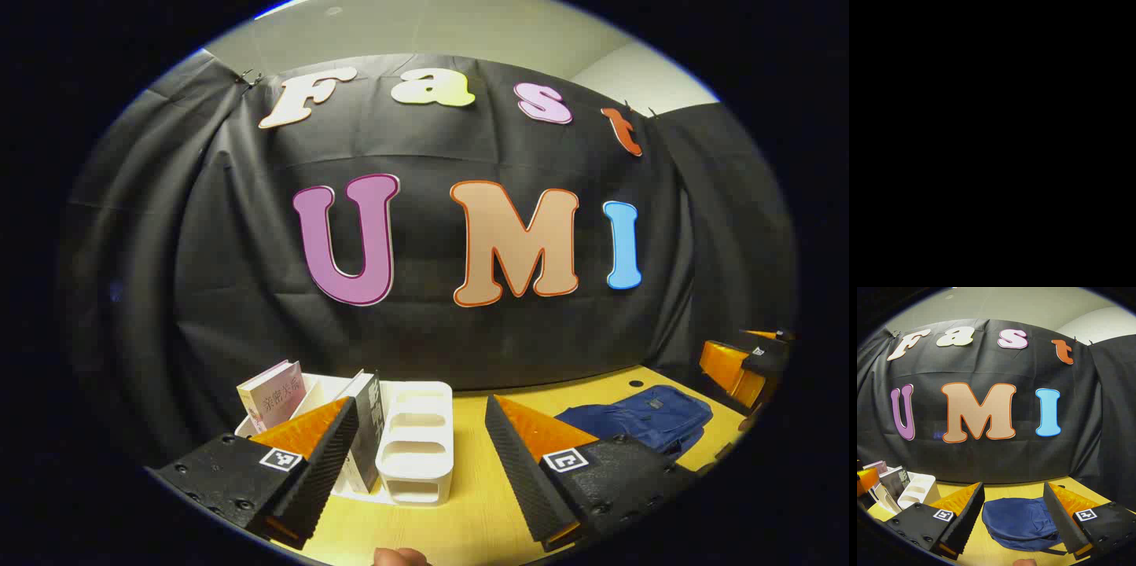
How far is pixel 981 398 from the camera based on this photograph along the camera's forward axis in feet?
1.853

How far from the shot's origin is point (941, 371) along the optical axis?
20.17 inches

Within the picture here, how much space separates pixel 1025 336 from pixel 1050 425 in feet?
2.233

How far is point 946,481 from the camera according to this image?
0.629m

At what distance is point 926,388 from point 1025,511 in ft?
2.430

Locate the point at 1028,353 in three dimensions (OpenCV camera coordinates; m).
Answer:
(0.169, -0.495, 0.596)

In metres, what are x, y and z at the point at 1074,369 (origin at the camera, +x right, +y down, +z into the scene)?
(0.553, -0.491, 0.688)

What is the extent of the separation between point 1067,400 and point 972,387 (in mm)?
588

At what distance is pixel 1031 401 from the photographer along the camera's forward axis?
2.099 feet

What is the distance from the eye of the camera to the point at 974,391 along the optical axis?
1.809 ft

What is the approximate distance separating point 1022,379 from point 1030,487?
2.238 ft

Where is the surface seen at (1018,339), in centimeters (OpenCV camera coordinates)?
(10.5, -60.7, 57.2)

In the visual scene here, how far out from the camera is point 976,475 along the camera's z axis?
24.60 inches

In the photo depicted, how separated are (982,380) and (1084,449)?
811 millimetres

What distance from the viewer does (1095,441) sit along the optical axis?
63.4 centimetres

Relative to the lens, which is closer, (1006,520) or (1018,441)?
(1006,520)

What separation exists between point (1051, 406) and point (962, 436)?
20.60 inches

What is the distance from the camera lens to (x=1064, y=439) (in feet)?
2.223

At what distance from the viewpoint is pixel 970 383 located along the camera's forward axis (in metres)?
0.544

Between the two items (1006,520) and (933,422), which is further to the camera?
(933,422)

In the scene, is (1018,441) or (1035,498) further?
(1018,441)
